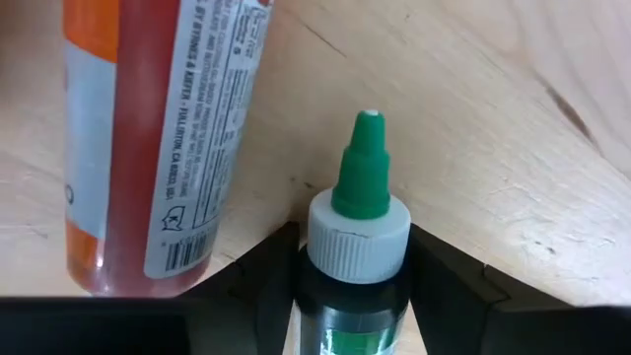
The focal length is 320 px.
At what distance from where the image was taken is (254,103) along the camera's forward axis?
9.3 cm

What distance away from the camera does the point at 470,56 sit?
0.092 m

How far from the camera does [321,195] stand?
8.4cm

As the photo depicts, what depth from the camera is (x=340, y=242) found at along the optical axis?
0.243ft

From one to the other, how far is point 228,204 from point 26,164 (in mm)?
60

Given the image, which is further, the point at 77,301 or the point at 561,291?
the point at 561,291

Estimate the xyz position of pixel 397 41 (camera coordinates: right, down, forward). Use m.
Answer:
(0.022, -0.039, 0.089)

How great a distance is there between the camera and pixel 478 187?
4.41 inches

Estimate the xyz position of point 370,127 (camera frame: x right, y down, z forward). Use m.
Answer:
(0.012, -0.012, 0.072)

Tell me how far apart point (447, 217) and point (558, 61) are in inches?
2.33

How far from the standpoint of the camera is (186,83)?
5.9 centimetres

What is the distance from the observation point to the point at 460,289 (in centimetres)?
6.7

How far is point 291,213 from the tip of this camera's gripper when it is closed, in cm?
2.1

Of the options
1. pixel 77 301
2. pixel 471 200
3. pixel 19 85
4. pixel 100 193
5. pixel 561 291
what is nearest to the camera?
pixel 77 301

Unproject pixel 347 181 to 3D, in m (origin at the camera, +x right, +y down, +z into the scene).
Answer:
(0.007, 0.000, 0.076)

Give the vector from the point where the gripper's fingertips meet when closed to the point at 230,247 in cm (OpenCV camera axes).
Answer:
(-4.2, 0.5, 0.4)

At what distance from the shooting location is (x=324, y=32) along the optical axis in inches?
3.39

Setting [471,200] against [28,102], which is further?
[471,200]

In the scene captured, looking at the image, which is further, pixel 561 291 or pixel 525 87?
pixel 561 291

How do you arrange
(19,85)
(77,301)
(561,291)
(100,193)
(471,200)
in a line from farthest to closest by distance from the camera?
(561,291) → (471,200) → (19,85) → (100,193) → (77,301)

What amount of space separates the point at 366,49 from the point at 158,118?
5.8 centimetres

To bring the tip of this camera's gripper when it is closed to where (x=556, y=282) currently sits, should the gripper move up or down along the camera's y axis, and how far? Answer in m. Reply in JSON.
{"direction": "down", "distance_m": 0.024}

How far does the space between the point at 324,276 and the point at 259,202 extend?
0.038 meters

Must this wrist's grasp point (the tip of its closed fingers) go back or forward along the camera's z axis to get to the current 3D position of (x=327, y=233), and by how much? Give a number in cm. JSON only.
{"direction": "back", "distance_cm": 3.4}

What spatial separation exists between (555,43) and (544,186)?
0.049 meters

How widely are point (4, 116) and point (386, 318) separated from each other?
11.7cm

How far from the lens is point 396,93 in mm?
95
